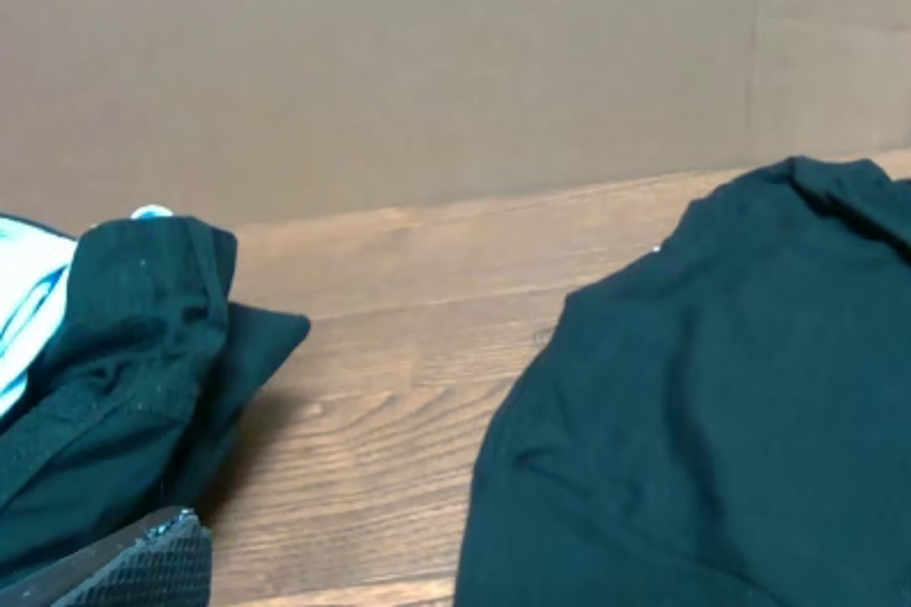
Sideways adjustment for the dark fabric at (x=896, y=357)? No need to be exact. Answer: 16 centimeters right
Along the gripper's forward direction, how far do the fingertips have left to the dark fabric at (x=896, y=357)? No need to be exact. Answer: 25 centimeters
